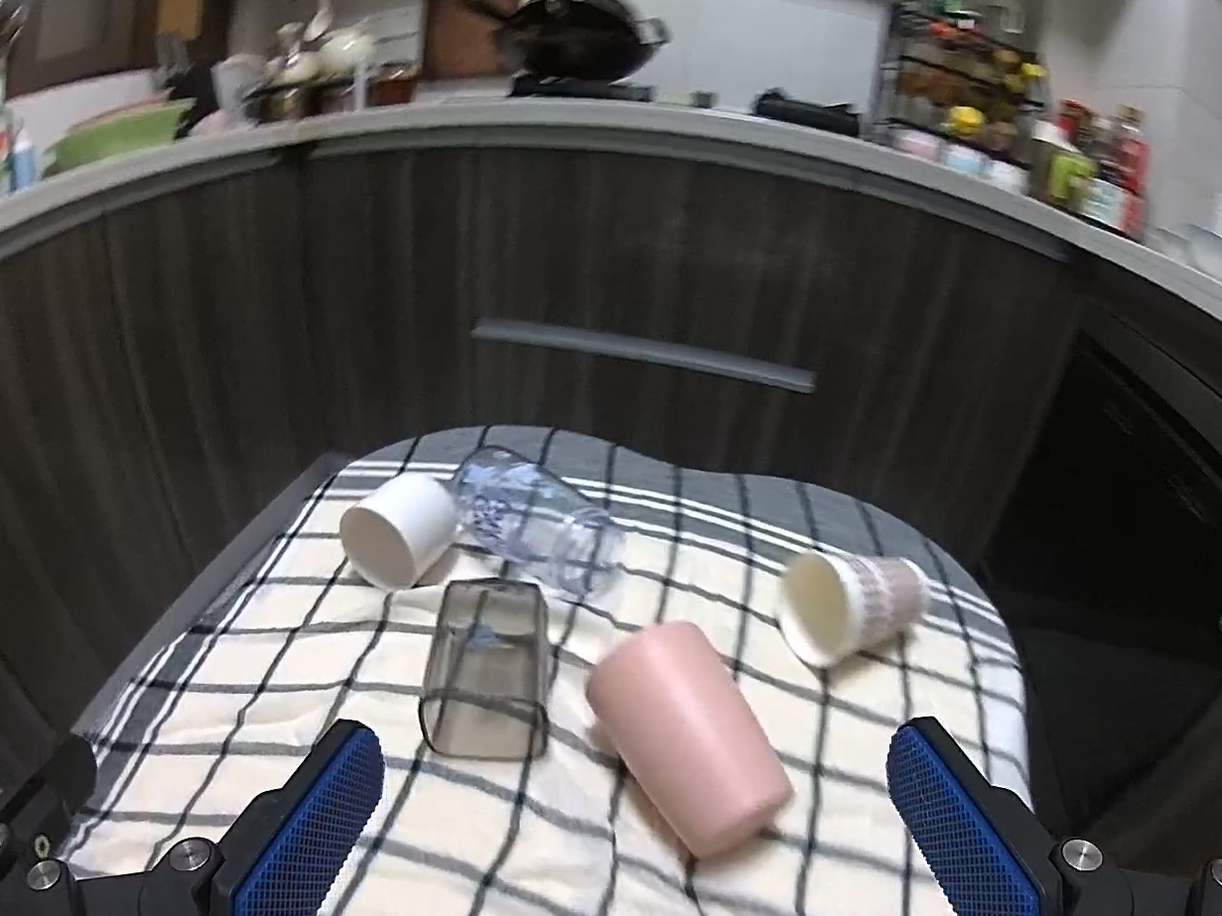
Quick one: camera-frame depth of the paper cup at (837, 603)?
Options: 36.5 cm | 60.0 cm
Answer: 36.5 cm
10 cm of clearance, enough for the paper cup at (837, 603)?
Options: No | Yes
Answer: Yes
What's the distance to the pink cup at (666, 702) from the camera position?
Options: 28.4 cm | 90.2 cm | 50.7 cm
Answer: 28.4 cm
